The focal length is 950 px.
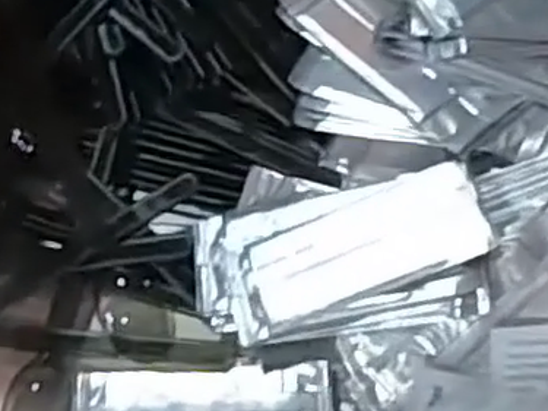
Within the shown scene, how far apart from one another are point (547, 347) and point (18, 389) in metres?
0.246

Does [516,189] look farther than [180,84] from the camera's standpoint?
No

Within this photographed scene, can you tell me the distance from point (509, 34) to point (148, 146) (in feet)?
0.607

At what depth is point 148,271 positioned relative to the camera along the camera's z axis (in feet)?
1.542

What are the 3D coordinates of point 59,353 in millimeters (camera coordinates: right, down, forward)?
(-104, 72, 469)

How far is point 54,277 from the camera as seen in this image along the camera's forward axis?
0.464m

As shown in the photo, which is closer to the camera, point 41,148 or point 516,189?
point 516,189

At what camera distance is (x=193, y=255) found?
458 mm

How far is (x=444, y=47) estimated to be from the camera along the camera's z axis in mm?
437

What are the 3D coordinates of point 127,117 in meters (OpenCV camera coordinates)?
(-0.073, -0.044, 0.482)

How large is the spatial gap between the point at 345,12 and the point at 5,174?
19.1cm

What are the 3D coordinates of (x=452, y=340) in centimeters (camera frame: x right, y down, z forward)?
(8.0, 6.0, 42.2)

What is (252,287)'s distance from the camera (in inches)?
17.65

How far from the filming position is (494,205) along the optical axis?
431 millimetres

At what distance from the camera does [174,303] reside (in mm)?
471

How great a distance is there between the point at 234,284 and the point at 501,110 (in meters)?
0.149

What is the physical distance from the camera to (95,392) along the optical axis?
0.457m

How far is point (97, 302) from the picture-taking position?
0.471 m

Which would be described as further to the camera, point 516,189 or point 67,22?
point 67,22

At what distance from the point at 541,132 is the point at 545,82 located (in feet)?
0.077

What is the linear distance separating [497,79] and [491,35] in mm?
20
